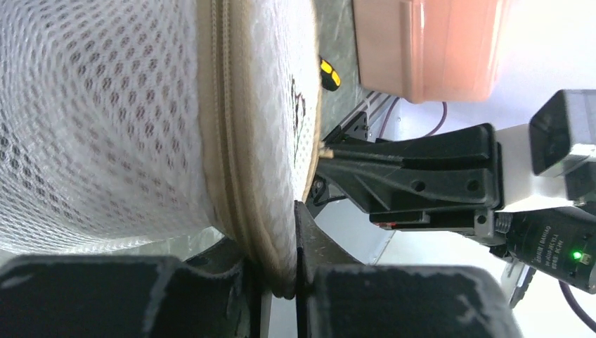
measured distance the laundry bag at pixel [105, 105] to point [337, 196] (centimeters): 51
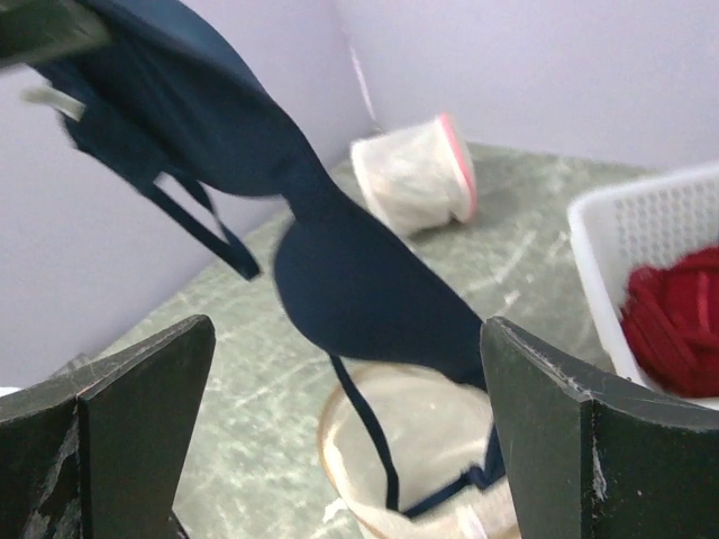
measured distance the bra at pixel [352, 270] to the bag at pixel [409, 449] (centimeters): 28
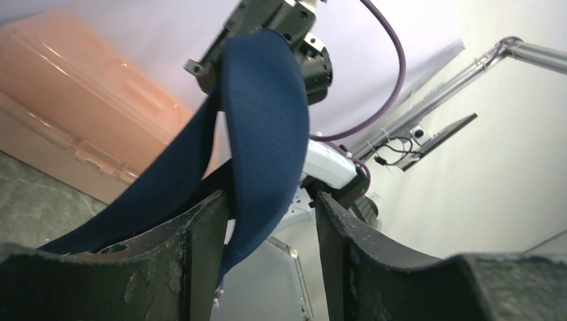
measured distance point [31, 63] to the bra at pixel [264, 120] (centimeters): 48
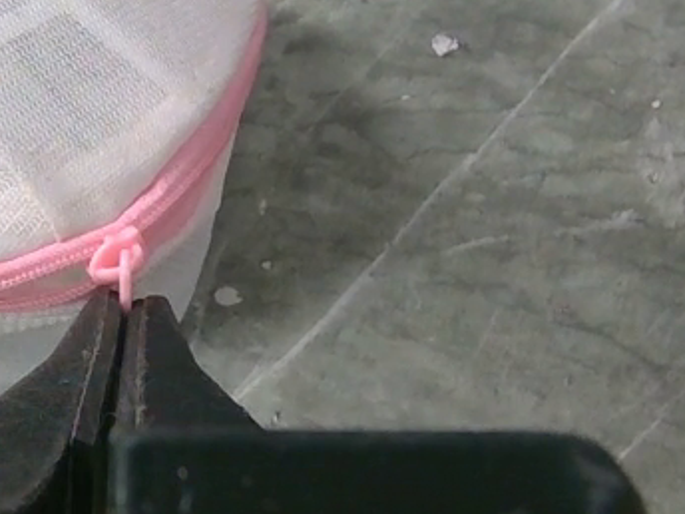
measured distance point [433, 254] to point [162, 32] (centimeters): 12
